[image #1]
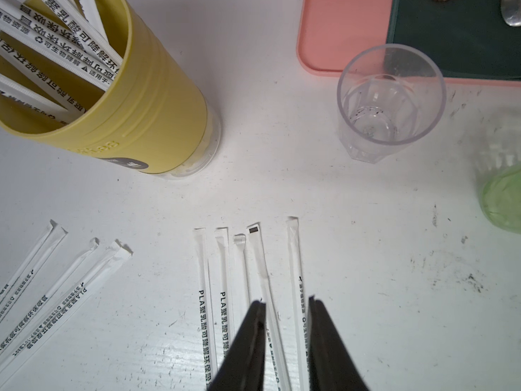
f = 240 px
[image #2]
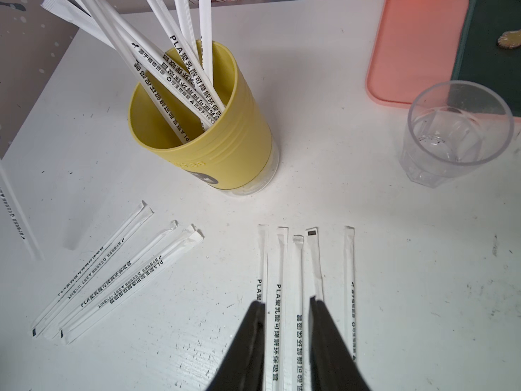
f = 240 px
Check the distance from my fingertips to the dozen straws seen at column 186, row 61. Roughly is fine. Approximately 24 cm
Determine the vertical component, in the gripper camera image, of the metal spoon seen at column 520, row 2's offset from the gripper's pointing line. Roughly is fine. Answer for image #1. 13 cm up
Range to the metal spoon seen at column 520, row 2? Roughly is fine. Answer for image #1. Approximately 27 cm
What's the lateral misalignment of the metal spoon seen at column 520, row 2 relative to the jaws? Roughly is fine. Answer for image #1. 27 cm to the right
